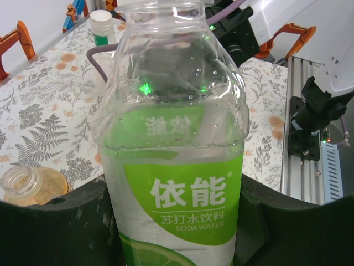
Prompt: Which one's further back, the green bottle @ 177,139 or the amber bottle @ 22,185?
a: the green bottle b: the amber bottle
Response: b

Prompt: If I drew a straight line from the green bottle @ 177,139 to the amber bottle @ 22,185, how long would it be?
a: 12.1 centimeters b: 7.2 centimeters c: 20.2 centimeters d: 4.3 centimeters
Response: c

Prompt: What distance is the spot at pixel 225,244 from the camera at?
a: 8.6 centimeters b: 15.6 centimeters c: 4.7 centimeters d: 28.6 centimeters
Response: a

